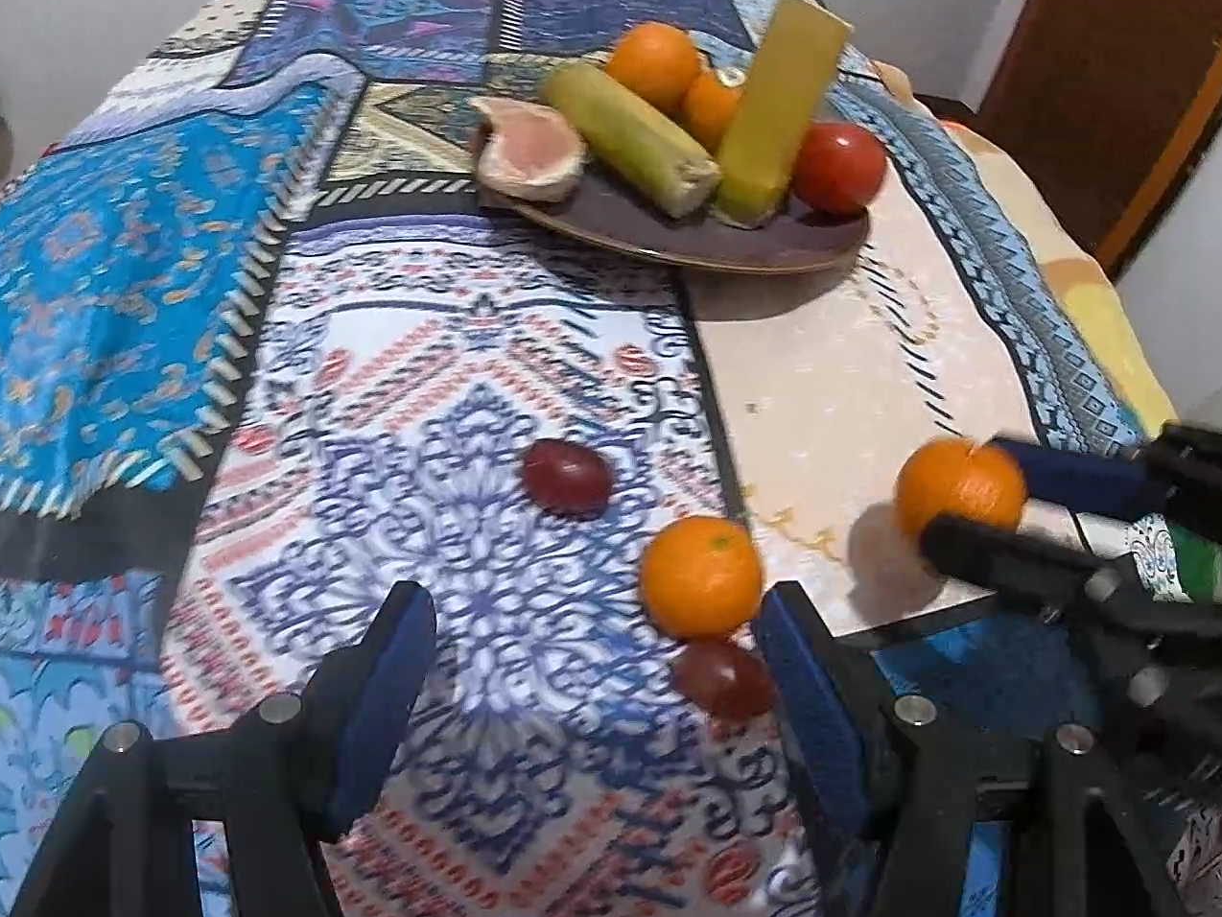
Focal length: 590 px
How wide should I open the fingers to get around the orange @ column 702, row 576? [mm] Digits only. 32
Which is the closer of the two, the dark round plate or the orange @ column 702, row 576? orange
